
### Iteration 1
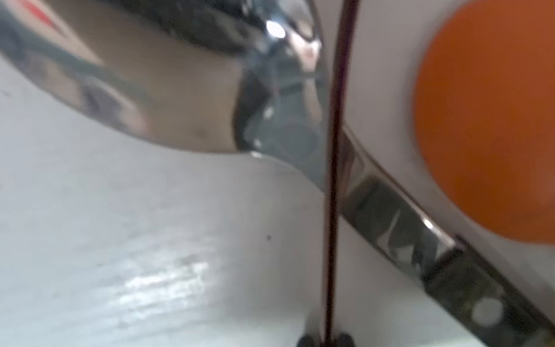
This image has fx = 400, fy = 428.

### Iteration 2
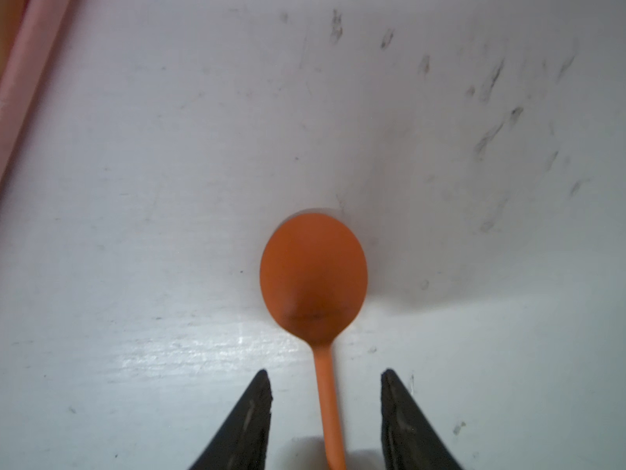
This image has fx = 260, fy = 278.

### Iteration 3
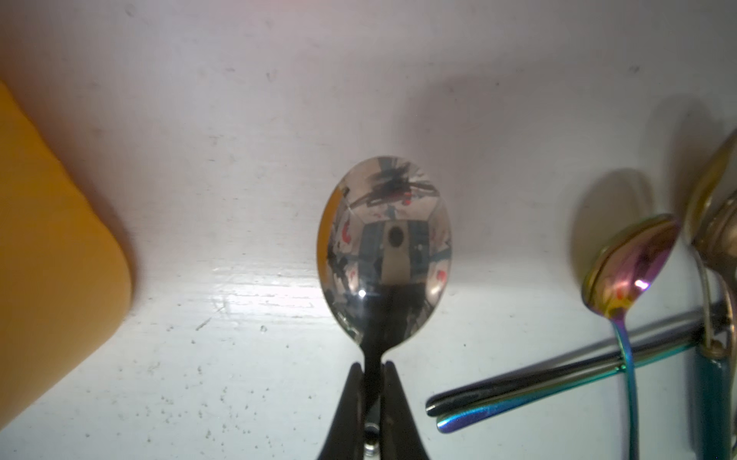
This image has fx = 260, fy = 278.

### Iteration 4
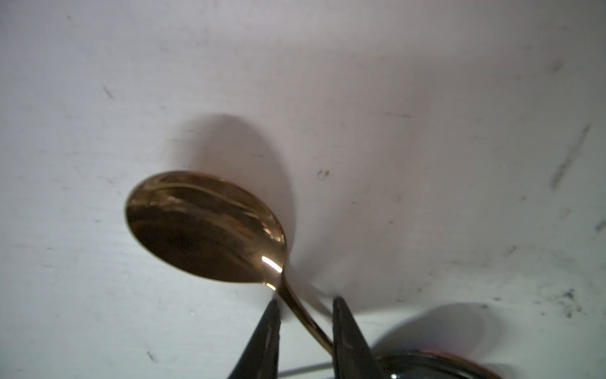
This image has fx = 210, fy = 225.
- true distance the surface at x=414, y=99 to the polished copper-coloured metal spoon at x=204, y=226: 7.4 centimeters.
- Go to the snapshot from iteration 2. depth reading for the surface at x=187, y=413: 11.9 centimeters.
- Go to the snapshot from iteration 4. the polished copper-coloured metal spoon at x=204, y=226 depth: 6.8 centimeters.
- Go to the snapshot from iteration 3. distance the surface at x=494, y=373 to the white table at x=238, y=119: 17.0 centimeters.
